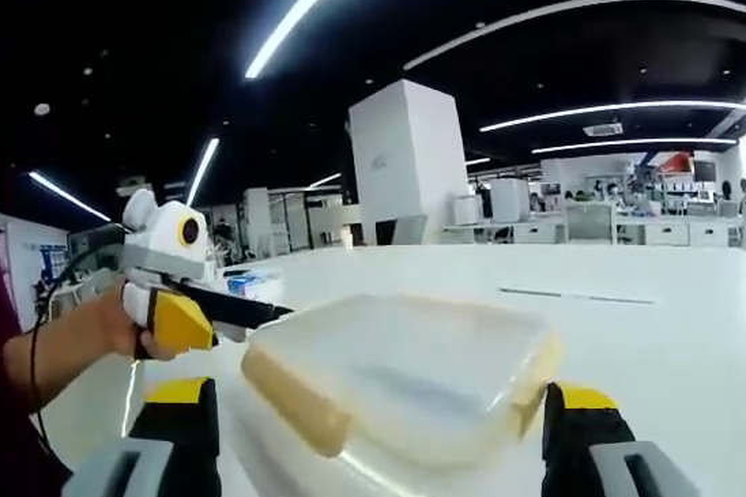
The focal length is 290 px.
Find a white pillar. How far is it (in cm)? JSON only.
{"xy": [406, 132], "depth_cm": 314.7}
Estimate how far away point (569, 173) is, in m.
5.567
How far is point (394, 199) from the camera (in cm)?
343.8
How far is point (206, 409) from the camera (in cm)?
7.3
